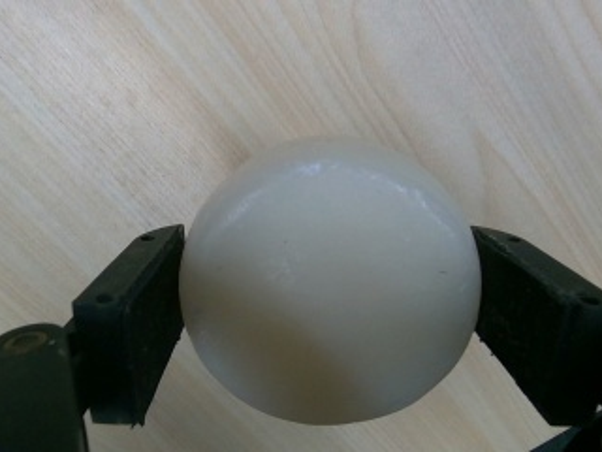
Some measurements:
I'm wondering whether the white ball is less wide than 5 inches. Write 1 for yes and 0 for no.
1
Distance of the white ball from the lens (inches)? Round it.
3
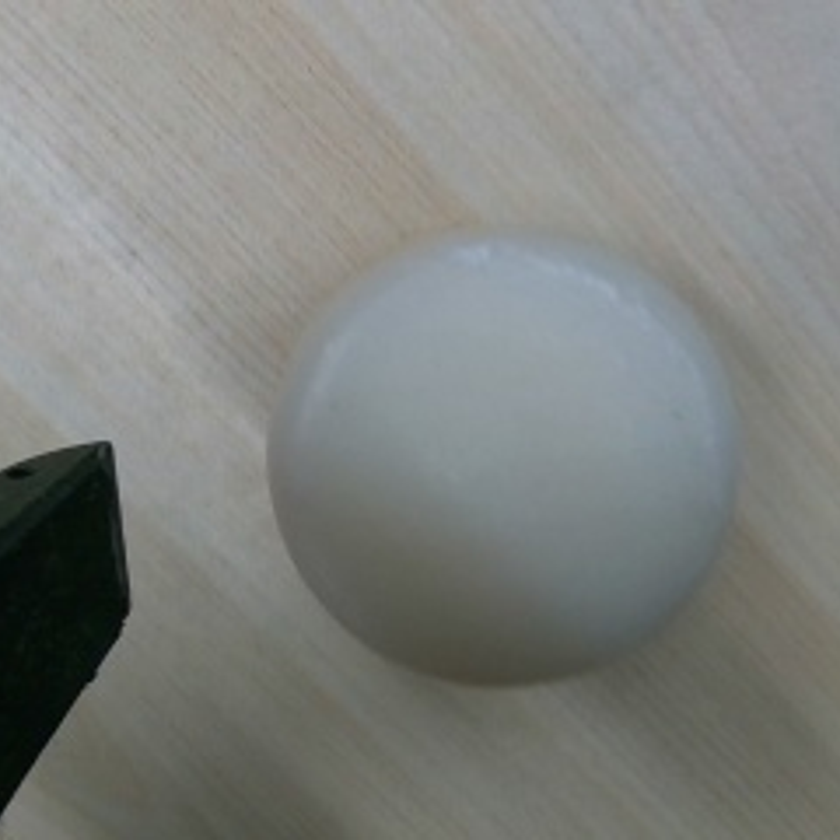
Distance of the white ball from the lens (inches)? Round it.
5
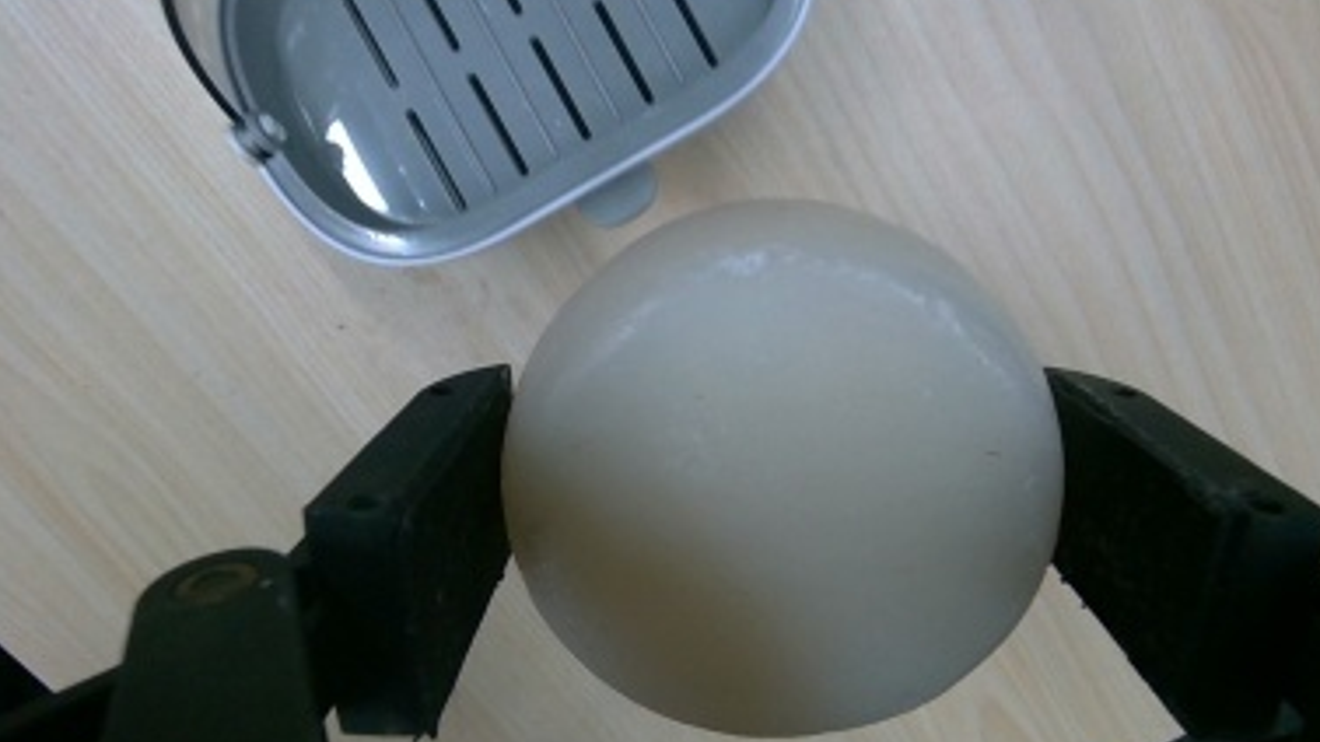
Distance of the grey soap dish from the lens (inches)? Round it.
7
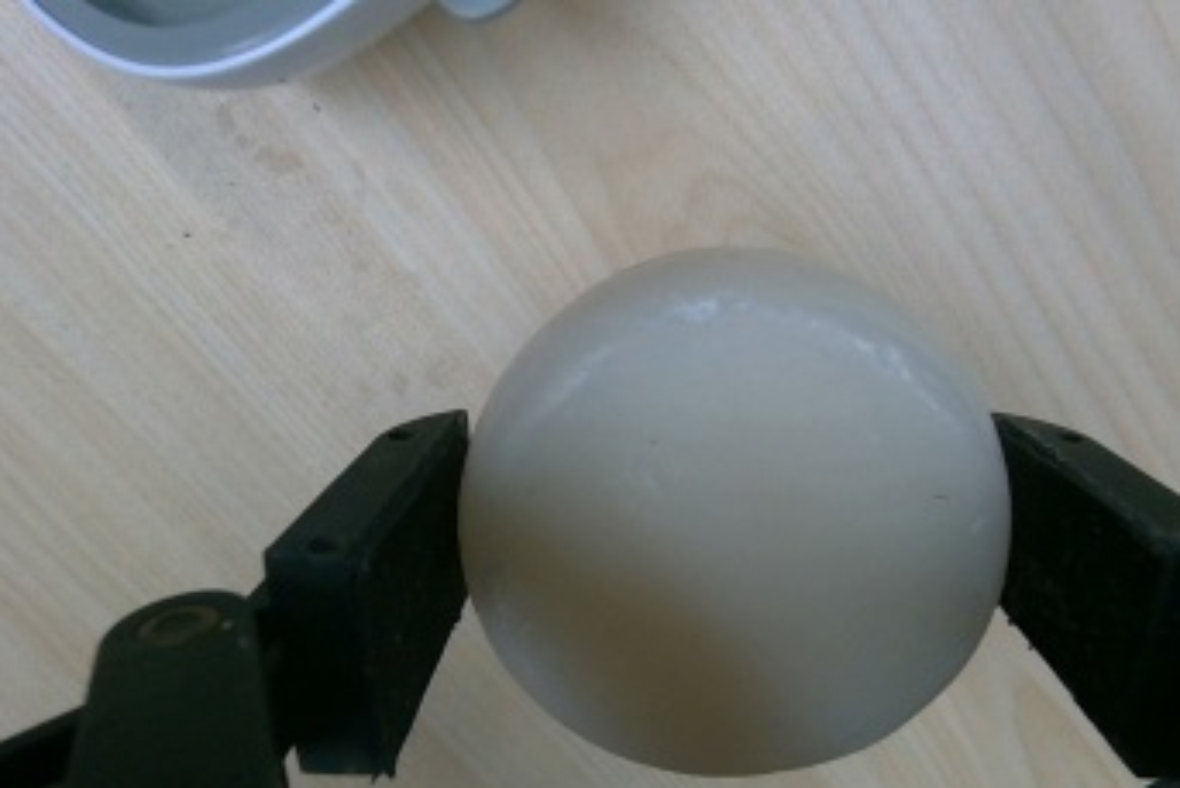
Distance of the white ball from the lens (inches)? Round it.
3
